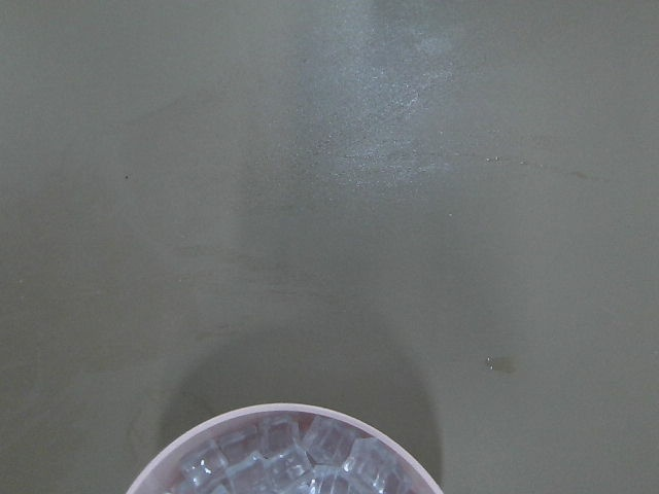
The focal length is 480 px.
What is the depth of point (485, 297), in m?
0.352
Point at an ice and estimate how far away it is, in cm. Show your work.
Pixel: (327, 439)
Edge pixels: (308, 431), (348, 452)
Apparent size = √((348 - 308)² + (452 - 431)²) = 45 px
Actual size ≈ 2.7 cm
Distance from the camera = focal length × actual size / apparent size = 480 × 2.7 / 45 = 28.8 cm
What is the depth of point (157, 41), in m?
0.405
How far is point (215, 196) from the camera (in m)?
0.379
